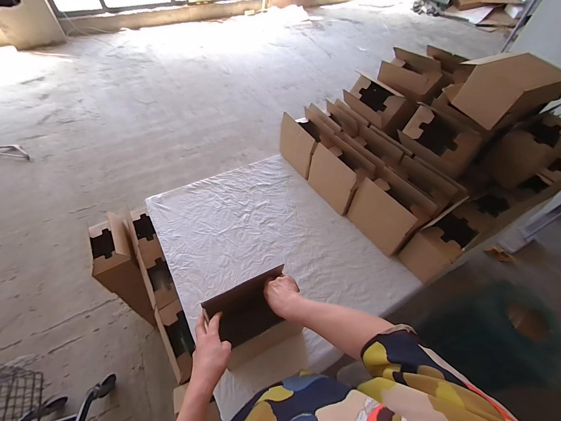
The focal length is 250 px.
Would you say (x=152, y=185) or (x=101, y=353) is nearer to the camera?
(x=101, y=353)

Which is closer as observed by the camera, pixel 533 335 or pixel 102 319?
pixel 533 335

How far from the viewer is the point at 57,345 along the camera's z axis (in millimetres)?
1403

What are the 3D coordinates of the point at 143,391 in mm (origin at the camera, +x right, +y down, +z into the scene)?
(-676, 894, 1248)

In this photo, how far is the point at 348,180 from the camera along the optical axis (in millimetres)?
939

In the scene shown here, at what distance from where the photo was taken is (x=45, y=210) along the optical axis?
6.073 ft

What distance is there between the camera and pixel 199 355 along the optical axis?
19.02 inches

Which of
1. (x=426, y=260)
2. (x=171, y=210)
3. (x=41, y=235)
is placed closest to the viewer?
(x=426, y=260)

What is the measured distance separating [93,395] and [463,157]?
1749 mm

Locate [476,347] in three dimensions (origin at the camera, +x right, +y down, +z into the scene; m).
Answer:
(0.807, 0.564, 1.039)

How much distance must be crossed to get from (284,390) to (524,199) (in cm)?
107.3

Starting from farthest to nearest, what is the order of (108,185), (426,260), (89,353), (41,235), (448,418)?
(108,185) → (41,235) → (89,353) → (426,260) → (448,418)

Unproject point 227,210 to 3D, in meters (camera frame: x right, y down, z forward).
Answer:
(-0.218, 0.001, 1.031)

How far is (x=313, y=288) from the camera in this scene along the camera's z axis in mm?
843

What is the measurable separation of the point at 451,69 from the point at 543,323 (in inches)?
42.29

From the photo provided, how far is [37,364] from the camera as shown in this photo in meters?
1.343

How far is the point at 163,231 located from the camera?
3.113 feet

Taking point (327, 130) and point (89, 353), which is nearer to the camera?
point (327, 130)

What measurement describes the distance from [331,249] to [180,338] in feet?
2.025

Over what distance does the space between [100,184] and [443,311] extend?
7.933 feet

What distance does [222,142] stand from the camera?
94.60 inches

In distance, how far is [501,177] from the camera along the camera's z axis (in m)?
0.916

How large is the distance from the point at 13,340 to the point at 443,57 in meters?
2.605
